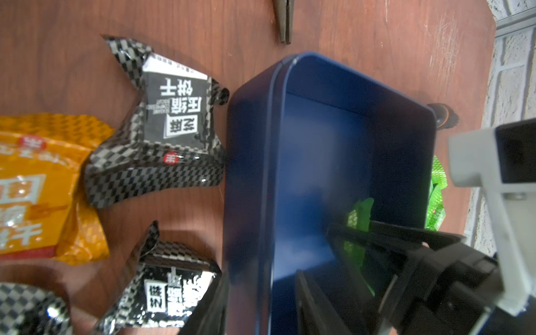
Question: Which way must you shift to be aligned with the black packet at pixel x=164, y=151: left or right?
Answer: Left

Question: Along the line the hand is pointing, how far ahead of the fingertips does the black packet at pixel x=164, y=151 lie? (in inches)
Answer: 0.9 in

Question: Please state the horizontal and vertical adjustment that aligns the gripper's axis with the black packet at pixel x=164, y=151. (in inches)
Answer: 1.9 in left; 2.2 in up

